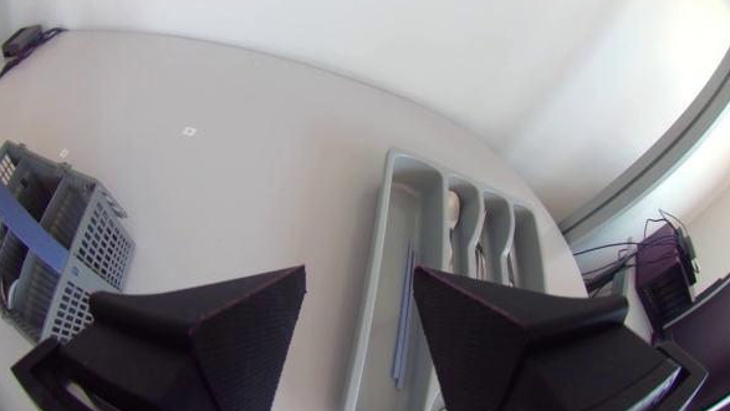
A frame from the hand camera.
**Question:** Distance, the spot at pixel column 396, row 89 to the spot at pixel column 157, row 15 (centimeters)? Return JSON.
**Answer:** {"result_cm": 60.6}

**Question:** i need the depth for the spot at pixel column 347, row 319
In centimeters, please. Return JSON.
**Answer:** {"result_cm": 29.3}

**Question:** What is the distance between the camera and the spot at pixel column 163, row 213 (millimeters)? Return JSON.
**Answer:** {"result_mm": 274}

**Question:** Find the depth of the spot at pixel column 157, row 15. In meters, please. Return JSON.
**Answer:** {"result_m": 0.410}

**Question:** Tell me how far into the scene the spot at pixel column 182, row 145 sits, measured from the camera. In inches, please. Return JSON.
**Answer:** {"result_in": 13.0}

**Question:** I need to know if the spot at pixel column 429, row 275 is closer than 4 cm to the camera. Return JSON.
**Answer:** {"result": false}

